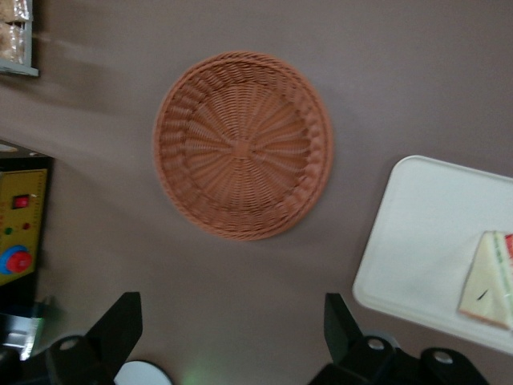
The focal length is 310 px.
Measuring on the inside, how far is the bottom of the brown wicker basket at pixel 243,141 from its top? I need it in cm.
about 4.6 cm
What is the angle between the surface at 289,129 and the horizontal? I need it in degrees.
about 1°
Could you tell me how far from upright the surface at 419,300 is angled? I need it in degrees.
about 90°
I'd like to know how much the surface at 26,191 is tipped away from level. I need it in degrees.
about 89°
